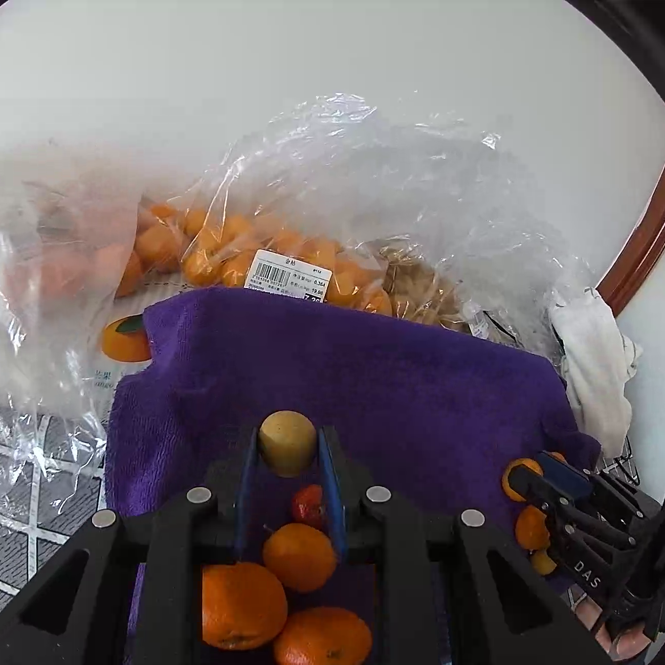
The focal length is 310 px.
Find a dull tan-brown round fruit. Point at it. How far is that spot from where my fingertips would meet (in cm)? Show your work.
Where the fingertips would meet: pixel (286, 436), depth ≈ 13.1 cm
Dull tan-brown round fruit: pixel (287, 435), depth ≈ 11.1 cm
Forward = object depth - fingertip depth = 11.1 - 13.1 = -2.0 cm
Right of the fingertips ≈ 0.0 cm
Down from the fingertips ≈ -0.6 cm
Straight-line distance = √(forward² + right² + down²) = √((-2.0)² + 0.0² + (-0.6)²) = 2.1 cm
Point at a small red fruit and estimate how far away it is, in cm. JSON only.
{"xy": [307, 504], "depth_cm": 13.2}
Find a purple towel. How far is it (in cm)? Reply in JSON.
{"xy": [435, 409], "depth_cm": 20.4}
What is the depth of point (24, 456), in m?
0.118
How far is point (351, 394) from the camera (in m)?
0.194
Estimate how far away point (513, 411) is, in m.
0.223
